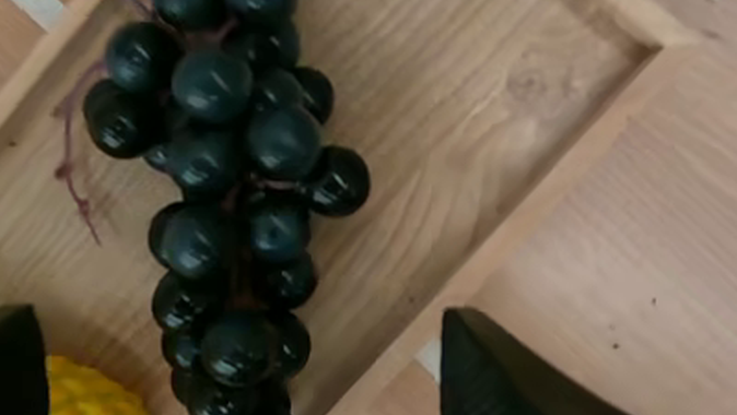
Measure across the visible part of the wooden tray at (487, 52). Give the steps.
Actual span ~ 15.8 cm
Edge pixels: (55, 28), (432, 336)
Span in the image = sqrt((432 - 55)**2 + (336 - 28)**2) = 487 px
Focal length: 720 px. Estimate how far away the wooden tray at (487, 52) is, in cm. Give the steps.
Depth = focal length * actual span / span in the image = 720 * 15.8 / 487 = 23.4 cm
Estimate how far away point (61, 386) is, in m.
0.214
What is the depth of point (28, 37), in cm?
26.1
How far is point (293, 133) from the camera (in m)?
0.188
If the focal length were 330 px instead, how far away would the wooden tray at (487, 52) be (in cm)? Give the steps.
Depth = focal length * actual span / span in the image = 330 * 15.8 / 487 = 10.7 cm
